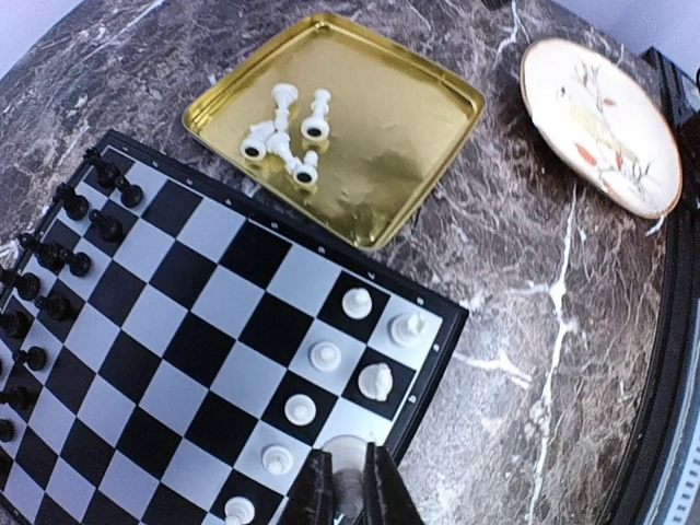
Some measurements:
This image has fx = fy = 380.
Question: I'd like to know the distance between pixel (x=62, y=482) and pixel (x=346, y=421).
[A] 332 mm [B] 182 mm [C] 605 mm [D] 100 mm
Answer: [B] 182 mm

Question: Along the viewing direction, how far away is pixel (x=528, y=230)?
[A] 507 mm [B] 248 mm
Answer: [B] 248 mm

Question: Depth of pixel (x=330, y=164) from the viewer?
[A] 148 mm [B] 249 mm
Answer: [B] 249 mm

